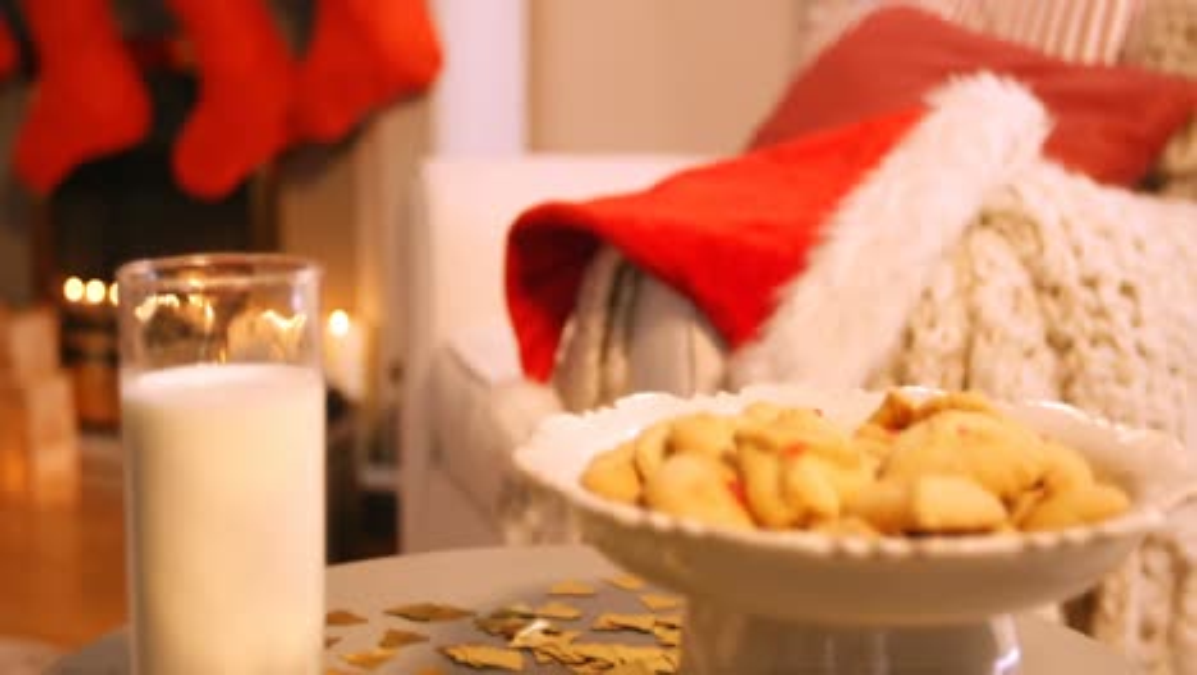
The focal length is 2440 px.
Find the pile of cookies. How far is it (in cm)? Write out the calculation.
Pixel: (858, 469)
Edges: (592, 464), (1129, 499)
Apparent size = sqrt((1129 - 592)^2 + (499 - 464)^2) = 538 px
True size ≈ 22.8 cm
Distance from the camera = focal length * true size / apparent size = 2440 * 22.8 / 538 = 103.4 cm
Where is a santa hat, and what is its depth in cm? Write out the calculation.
Pixel: (789, 233)
Edges: (512, 315), (1034, 157)
Apparent size = sqrt((1034 - 512)^2 + (315 - 157)^2) = 545 px
True size ≈ 34.5 cm
Distance from the camera = focal length * true size / apparent size = 2440 * 34.5 / 545 = 154.5 cm
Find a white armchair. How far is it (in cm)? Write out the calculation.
Pixel: (477, 331)
Edges: (415, 550), (533, 157)
Apparent size = sqrt((533 - 415)^2 + (550 - 157)^2) = 410 px
True size ≈ 34.0 cm
Distance from the camera = focal length * true size / apparent size = 2440 * 34.0 / 410 = 202.3 cm
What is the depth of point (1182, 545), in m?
1.442
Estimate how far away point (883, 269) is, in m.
1.507
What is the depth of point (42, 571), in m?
2.528
